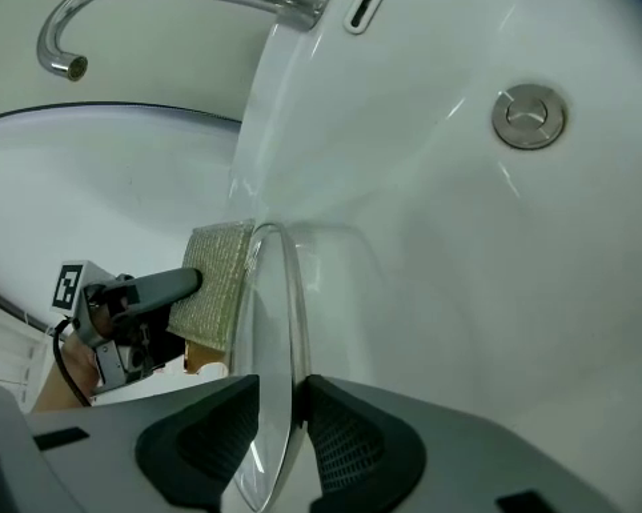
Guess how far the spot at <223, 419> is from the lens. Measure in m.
0.059 meters

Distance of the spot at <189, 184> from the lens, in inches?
12.4 inches

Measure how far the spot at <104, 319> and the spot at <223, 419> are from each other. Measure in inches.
7.3 inches

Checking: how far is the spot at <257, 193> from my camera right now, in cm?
32.6 centimeters

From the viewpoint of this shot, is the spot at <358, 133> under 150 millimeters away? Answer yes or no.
No

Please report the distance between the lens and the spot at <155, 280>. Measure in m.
0.151 meters

